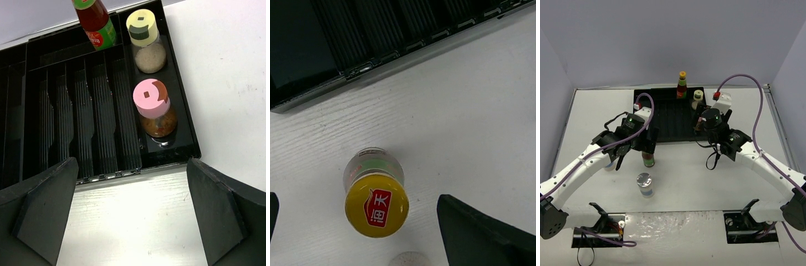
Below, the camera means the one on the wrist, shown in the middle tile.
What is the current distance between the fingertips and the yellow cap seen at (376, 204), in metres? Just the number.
0.018

